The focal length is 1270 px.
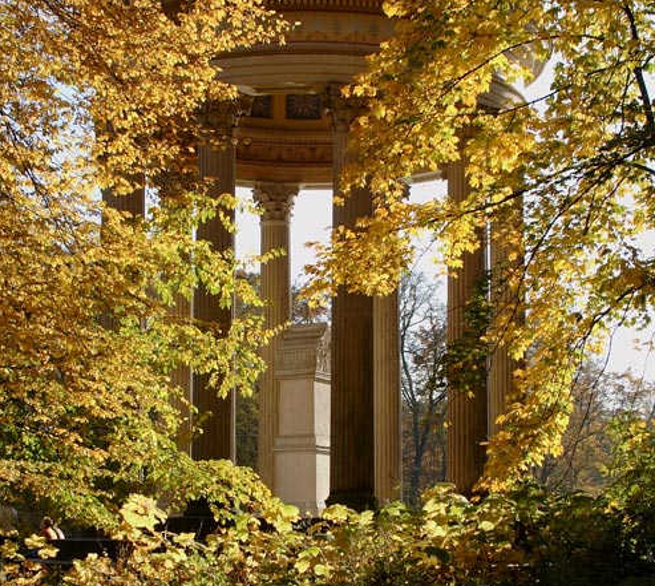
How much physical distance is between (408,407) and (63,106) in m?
64.0

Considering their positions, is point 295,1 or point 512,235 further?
point 295,1

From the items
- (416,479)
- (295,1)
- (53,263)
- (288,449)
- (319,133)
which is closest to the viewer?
(53,263)

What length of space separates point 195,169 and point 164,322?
10.7 feet

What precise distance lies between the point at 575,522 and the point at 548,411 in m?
1.58

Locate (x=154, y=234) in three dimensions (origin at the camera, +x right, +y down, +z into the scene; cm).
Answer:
(-324, -110, 2373)

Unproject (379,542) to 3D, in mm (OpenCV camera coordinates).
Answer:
(782, 3772, 19499)

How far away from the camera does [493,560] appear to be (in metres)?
17.7

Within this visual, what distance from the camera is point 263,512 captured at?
22.0 meters

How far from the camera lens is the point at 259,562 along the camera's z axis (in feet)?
63.8

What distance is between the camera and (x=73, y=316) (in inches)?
668

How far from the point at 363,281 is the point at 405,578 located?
443cm

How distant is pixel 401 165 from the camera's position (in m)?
18.6

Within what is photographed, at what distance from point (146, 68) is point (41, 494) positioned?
6.67 m

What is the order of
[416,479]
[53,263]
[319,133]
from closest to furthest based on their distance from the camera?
[53,263], [319,133], [416,479]

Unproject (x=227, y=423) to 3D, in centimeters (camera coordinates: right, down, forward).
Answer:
(-296, 385, 3791)

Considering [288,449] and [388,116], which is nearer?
[388,116]

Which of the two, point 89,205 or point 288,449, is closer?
point 89,205

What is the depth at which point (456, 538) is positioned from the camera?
17931 mm

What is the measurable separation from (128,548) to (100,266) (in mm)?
6224

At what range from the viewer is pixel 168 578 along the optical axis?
1852 cm

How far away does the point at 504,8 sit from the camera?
17.1 metres

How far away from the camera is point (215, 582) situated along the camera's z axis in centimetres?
1828
